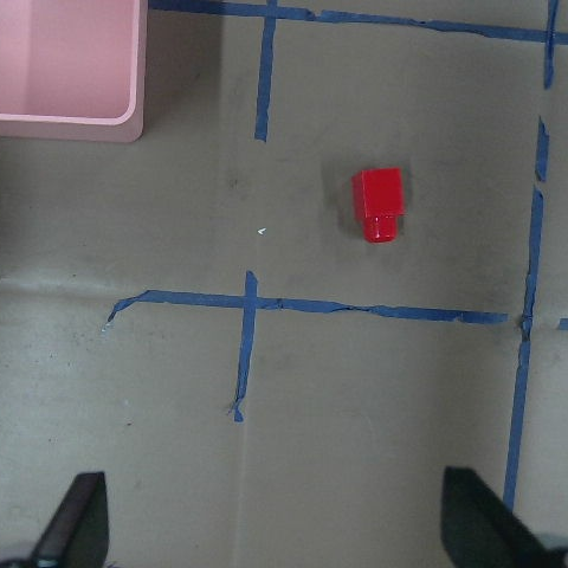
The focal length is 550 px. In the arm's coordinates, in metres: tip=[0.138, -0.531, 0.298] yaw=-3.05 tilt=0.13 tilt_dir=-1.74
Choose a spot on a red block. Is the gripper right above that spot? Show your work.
Red block: pixel (379, 201)
Going straight down, the gripper lands at: (234, 357)
Offset right in the picture ≈ 0.114 m
Offset up in the picture ≈ 0.123 m
Picture right, in the arm's axes = (cos(yaw), sin(yaw)) = (cos(-3.05), sin(-3.05)) = (-0.996, -0.091)
Picture up, in the arm's axes = (-sin(yaw), cos(yaw)) = (0.091, -0.996)
Move = offset right × picture right + offset up × picture up = 0.114 × (-0.996, -0.091) + 0.123 × (0.091, -0.996) = (-0.102, -0.133) m
Target = tip + move = (0.138, -0.531) + (-0.102, -0.133) = (0.036, -0.664) m
Length of the move = √((-0.102)² + (-0.133)²) = 0.168 m
Lined up (within 0.02 m)? 0.168 ≥ 0.02, so no
